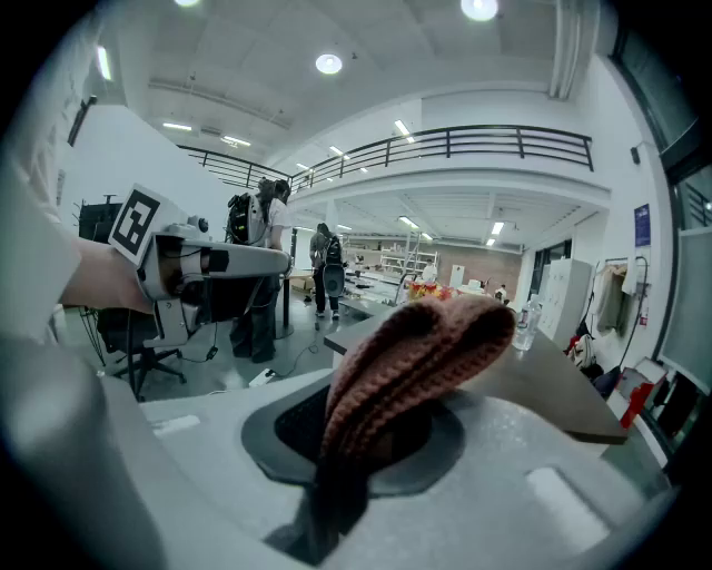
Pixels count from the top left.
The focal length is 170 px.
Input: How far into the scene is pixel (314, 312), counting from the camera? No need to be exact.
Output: 290 cm
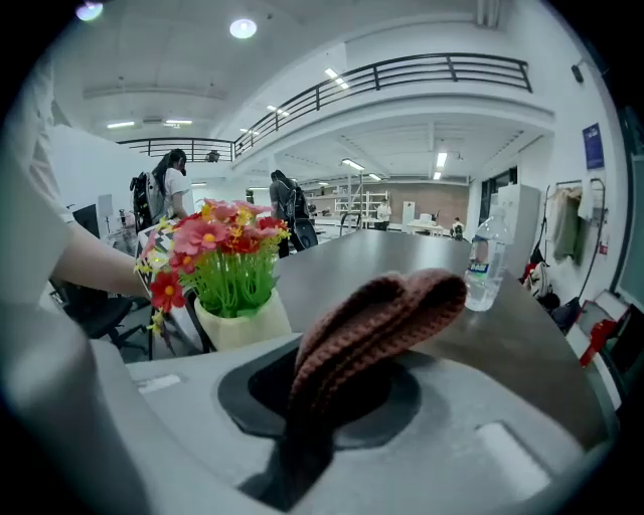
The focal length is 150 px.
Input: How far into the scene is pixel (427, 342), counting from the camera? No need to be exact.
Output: 19 cm
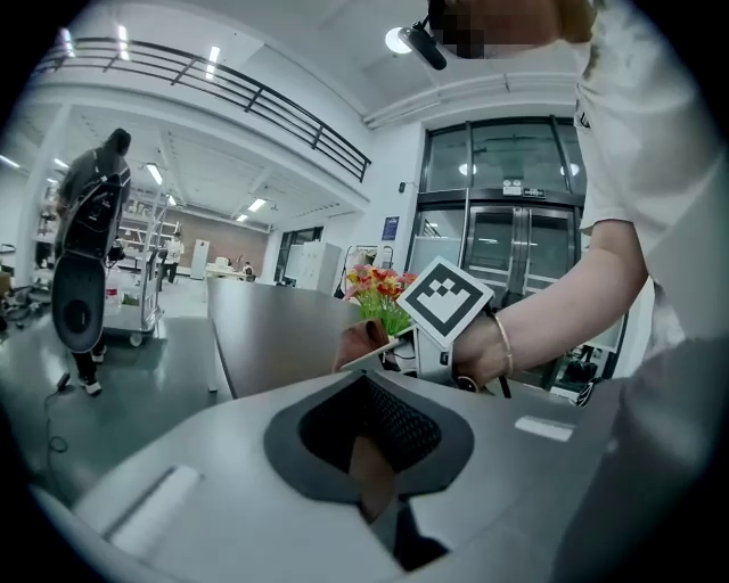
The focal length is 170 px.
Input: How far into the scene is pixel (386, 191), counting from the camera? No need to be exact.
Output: 327 cm
